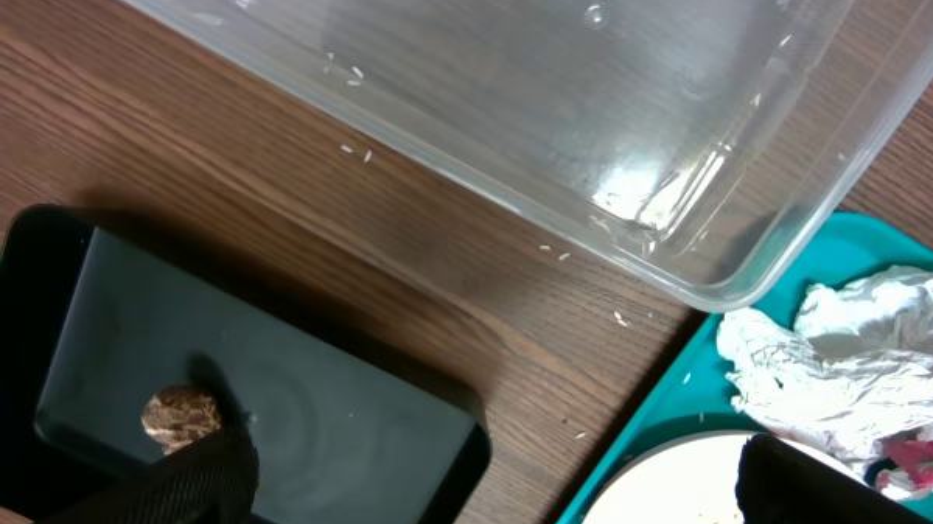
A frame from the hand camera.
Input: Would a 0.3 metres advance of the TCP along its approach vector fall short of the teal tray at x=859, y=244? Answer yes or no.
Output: no
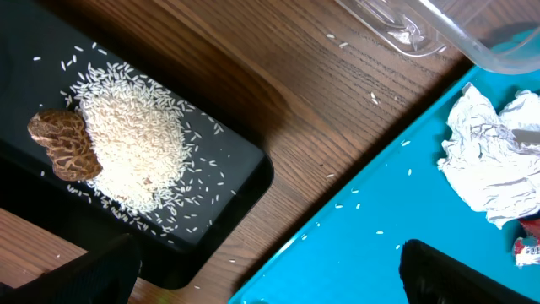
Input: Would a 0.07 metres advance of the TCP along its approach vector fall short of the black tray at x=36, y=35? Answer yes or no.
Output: yes
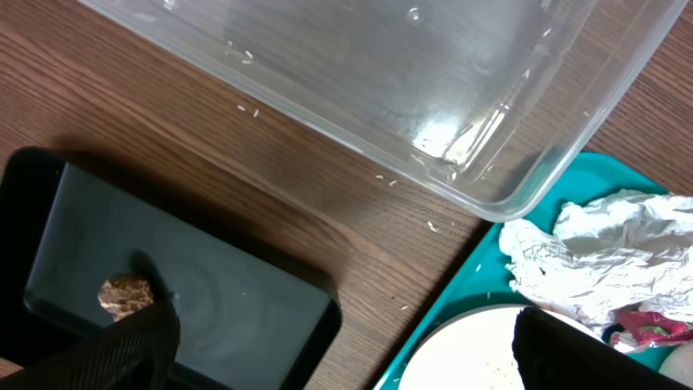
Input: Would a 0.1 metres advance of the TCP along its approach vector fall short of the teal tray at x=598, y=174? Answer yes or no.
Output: yes
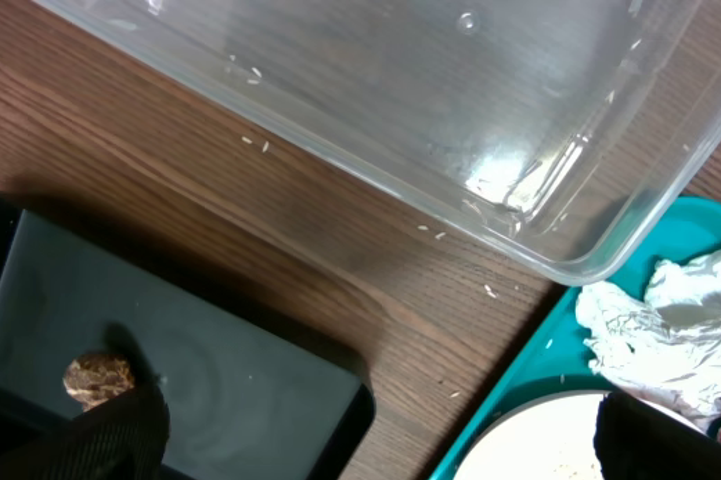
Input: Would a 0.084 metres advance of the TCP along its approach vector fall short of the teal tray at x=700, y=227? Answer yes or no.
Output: yes
